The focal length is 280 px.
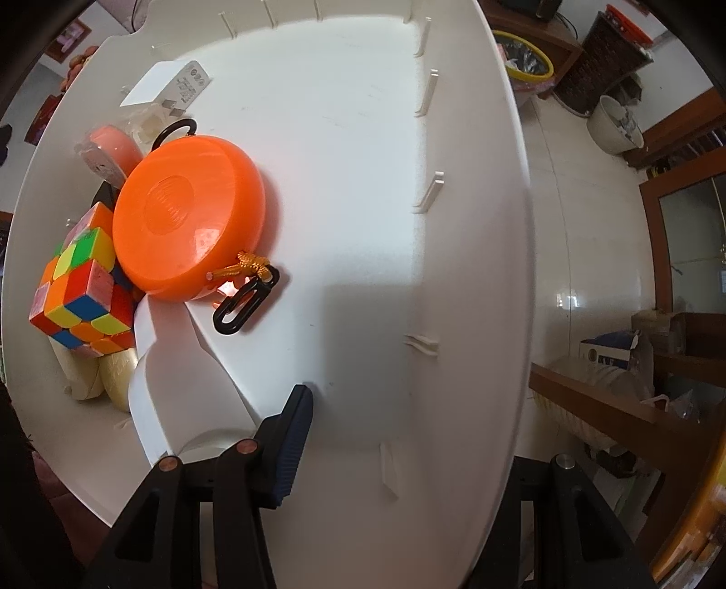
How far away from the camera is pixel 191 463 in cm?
7.0

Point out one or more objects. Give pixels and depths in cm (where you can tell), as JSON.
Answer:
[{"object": "orange disc case", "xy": [191, 223], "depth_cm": 8.7}, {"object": "white charger", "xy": [169, 86]}, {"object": "black clip", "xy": [243, 306], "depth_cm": 11.6}]

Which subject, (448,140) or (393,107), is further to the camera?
(393,107)

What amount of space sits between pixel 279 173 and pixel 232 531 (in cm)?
14.7

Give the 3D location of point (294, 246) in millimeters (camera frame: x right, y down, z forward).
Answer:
(-34, -34, 125)

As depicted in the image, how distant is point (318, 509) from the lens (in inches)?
5.11

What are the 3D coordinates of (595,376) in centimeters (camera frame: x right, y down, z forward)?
(61.2, 15.2, 55.8)

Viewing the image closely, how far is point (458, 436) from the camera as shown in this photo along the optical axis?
0.064 m

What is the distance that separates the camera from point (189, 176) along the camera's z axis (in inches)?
3.33

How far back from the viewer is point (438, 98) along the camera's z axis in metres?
0.090

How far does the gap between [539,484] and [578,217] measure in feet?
3.521

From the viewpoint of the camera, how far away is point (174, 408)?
0.079m

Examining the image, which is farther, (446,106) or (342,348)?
(342,348)

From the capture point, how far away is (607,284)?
2.473 ft

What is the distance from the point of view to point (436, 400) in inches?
3.42

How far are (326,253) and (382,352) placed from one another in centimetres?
5.2

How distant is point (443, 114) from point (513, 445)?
11.0 centimetres
